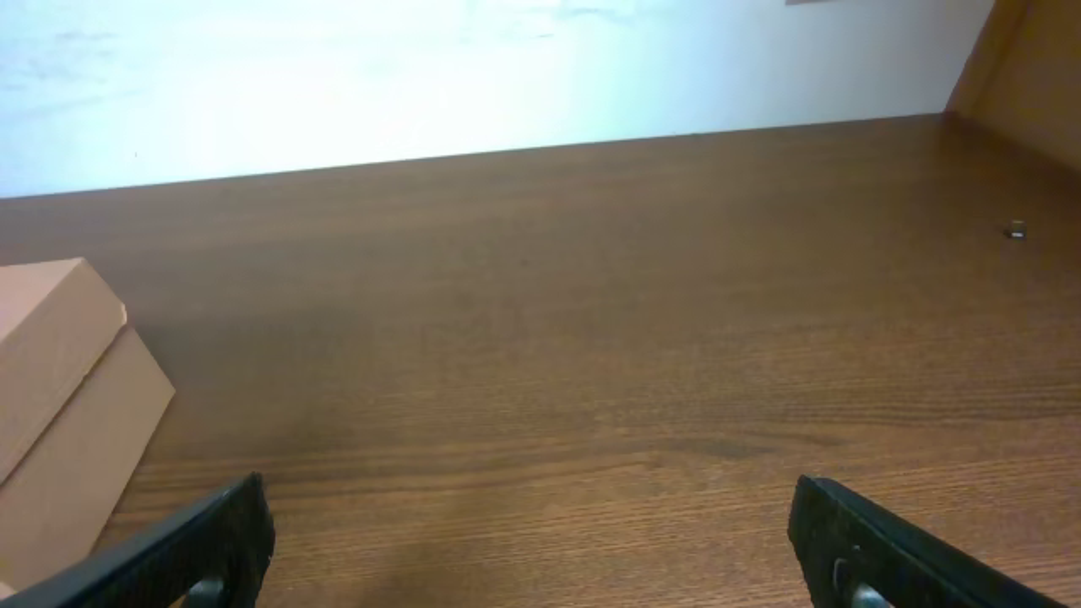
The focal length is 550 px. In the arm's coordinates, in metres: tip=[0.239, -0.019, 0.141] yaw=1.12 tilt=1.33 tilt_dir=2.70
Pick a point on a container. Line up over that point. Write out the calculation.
Container: at (59, 406)
Spot straight below the gripper: below the image
Offset right in the image ≈ -0.220 m
Offset up in the image ≈ 0.109 m
Image right, in the arm's axes = (cos(yaw), sin(yaw)) = (cos(1.12), sin(1.12)) = (0.436, 0.900)
Image up, in the arm's axes = (-sin(yaw), cos(yaw)) = (-0.900, 0.436)
Move = offset right × image right + offset up × image up = -0.220 × (0.436, 0.900) + 0.109 × (-0.900, 0.436) = (-0.194, -0.150) m
New position = tip + move = (0.239, -0.019) + (-0.194, -0.150) = (0.045, -0.169) m
Length of the move = √((-0.194)² + (-0.150)²) = 0.245 m
Already lined up (within 0.02 m)? 0.245 ≥ 0.02, so no
